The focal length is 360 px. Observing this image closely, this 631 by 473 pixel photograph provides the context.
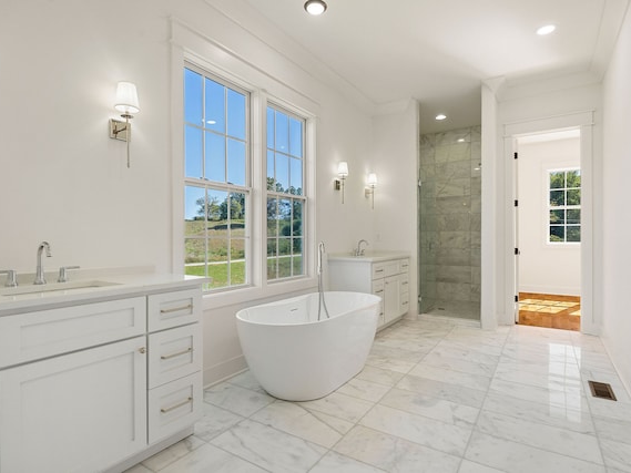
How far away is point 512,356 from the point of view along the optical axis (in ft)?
11.2

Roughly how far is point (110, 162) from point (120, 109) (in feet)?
1.04

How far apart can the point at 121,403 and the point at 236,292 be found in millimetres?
1383

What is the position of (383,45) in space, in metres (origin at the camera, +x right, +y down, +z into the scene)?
(0.67, -1.87, 3.54)

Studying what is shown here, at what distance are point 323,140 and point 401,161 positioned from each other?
143 centimetres

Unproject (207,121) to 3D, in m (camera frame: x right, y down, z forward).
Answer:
(-0.85, -0.91, 2.87)

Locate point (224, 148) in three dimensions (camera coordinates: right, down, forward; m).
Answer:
(-0.75, -0.72, 3.00)

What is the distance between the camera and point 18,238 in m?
1.80

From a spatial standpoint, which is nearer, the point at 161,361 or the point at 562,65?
the point at 161,361

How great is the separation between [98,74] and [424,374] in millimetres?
3092

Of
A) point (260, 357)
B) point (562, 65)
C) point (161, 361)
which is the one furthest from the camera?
point (562, 65)

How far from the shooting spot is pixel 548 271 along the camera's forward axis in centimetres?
669

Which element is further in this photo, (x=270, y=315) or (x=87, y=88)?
(x=270, y=315)

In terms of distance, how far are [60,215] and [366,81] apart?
141 inches

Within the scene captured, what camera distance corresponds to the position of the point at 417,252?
4.96 m

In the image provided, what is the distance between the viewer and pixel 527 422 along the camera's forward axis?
86.0 inches

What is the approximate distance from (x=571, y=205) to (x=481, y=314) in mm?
3685

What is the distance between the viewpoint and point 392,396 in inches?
100

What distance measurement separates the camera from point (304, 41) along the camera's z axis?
345 centimetres

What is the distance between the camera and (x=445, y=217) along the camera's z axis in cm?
599

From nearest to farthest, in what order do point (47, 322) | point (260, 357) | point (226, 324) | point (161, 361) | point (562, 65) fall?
1. point (47, 322)
2. point (161, 361)
3. point (260, 357)
4. point (226, 324)
5. point (562, 65)

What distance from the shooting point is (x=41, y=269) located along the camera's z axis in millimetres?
1760
